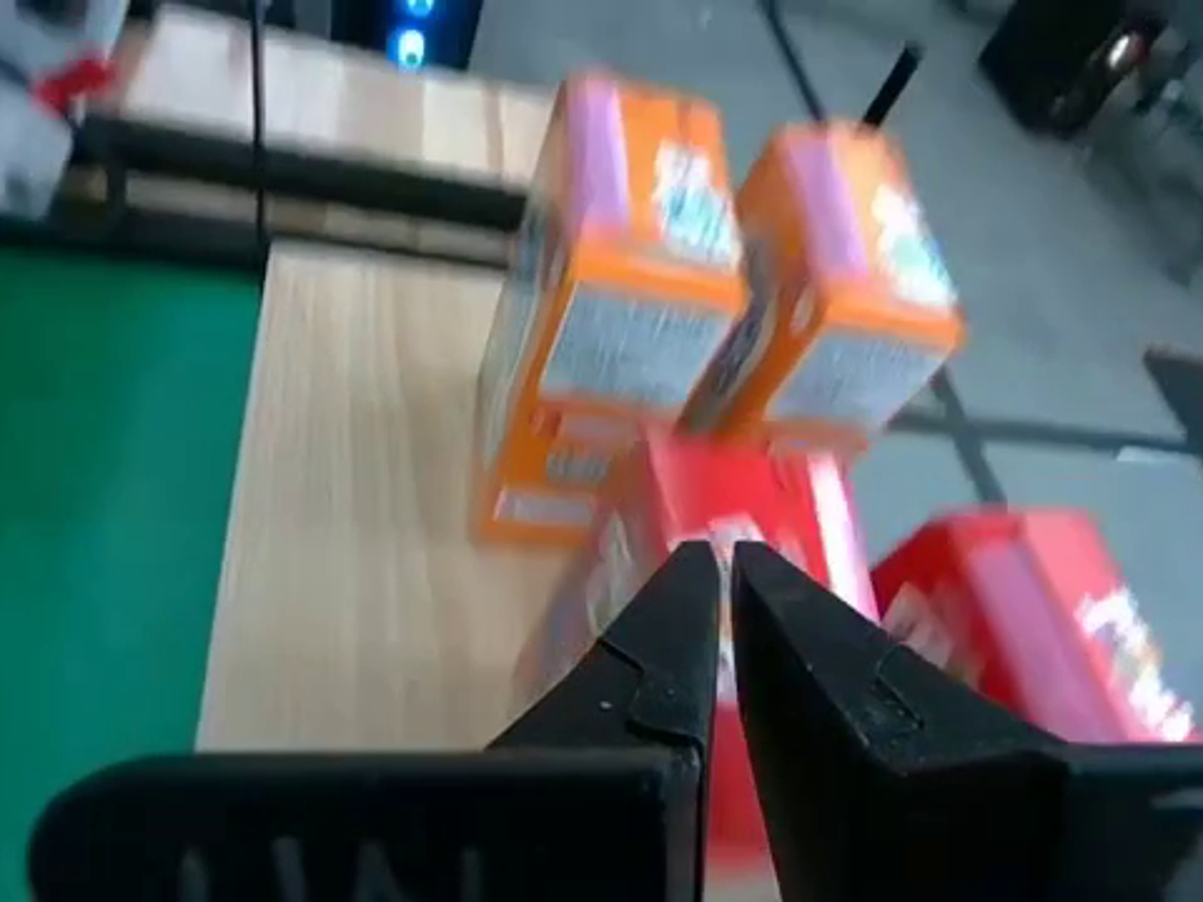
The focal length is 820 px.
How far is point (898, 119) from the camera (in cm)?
257.7
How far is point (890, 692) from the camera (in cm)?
6.6
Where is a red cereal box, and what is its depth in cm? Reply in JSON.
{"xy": [1003, 592], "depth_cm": 15.3}
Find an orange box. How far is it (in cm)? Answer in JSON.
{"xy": [848, 334], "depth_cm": 19.4}
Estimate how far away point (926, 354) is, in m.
0.202
